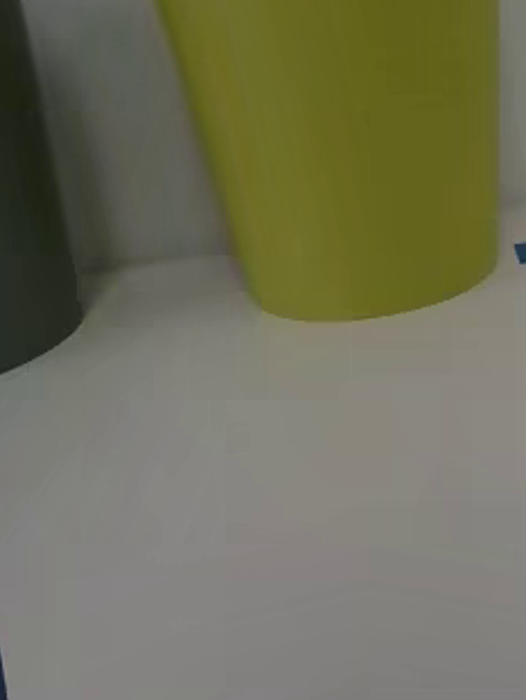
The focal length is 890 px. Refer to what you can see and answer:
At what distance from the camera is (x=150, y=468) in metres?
0.389

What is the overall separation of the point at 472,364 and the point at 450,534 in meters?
0.135

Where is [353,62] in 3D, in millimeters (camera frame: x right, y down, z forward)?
(44, -139, 434)

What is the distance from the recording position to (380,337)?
47.0 centimetres

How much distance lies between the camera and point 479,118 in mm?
474

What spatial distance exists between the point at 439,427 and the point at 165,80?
36.2cm

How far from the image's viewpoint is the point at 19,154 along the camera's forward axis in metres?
0.516

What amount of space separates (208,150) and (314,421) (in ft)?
0.615

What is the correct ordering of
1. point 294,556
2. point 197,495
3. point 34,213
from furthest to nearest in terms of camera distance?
point 34,213 > point 197,495 > point 294,556

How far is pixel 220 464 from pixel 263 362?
9.9 centimetres

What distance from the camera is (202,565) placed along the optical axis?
12.45 inches

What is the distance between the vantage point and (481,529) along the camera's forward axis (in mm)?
301

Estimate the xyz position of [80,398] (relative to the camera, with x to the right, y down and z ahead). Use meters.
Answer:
(-0.096, 0.026, 0.475)

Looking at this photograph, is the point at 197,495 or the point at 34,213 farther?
the point at 34,213

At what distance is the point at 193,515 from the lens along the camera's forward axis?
34.7 centimetres

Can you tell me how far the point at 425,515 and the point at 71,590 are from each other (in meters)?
0.130

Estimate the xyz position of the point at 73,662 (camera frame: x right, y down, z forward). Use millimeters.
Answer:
(-60, 100, 282)

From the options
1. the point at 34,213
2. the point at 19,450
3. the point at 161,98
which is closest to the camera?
the point at 19,450

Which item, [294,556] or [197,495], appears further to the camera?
[197,495]

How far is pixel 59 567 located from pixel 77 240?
0.391 metres

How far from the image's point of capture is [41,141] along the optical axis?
539mm

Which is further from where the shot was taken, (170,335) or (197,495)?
(170,335)

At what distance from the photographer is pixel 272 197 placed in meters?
0.481
